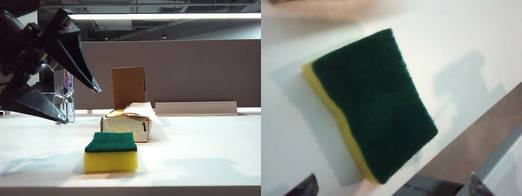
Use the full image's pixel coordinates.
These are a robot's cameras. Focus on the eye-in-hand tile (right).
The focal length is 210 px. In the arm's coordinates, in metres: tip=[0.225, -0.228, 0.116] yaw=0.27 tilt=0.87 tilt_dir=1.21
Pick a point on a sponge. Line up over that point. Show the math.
Sponge: pixel (371, 101)
Where the gripper would land: (334, 159)
Offset right in the image ≈ 0.014 m
Offset up in the image ≈ 0.044 m
Image right, in the arm's axes = (cos(yaw), sin(yaw)) = (cos(0.27), sin(0.27)) = (0.964, 0.267)
Image up, in the arm's axes = (-sin(yaw), cos(yaw)) = (-0.267, 0.964)
Move = offset right × image right + offset up × image up = 0.014 × (0.964, 0.267) + 0.044 × (-0.267, 0.964) = (0.002, 0.046) m
Goal = tip + move = (0.225, -0.228) + (0.002, 0.046) = (0.227, -0.182) m
Distance to move = √(0.002² + 0.046²) = 0.046 m
Lined up to begin with (within 0.02 m)? 0.046 ≥ 0.02, so no
